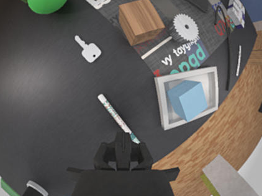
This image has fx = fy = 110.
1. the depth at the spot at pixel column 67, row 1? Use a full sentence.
From the viewpoint of this photo, the spot at pixel column 67, row 1 is 105mm away.
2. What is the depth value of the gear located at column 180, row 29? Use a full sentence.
Along the camera's viewing axis, the gear located at column 180, row 29 is 115mm out.
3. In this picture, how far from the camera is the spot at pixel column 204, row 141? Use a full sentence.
Along the camera's viewing axis, the spot at pixel column 204, row 141 is 1023mm out.
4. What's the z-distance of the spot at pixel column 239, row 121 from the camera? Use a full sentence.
The spot at pixel column 239, row 121 lies at roughly 1073mm from the camera.
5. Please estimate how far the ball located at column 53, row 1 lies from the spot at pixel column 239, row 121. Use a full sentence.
Measured in 3D, the distance from the ball located at column 53, row 1 to the spot at pixel column 239, row 121 is 2131mm.
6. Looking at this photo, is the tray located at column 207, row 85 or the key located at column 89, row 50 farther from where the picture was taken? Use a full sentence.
Ranking the tray located at column 207, row 85 and the key located at column 89, row 50 by depth, the farther comes out as the tray.
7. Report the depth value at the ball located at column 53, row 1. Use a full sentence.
The ball located at column 53, row 1 has a depth from the camera of 73mm.
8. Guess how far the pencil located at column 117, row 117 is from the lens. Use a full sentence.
The estimated depth of the pencil located at column 117, row 117 from the camera is 147mm.
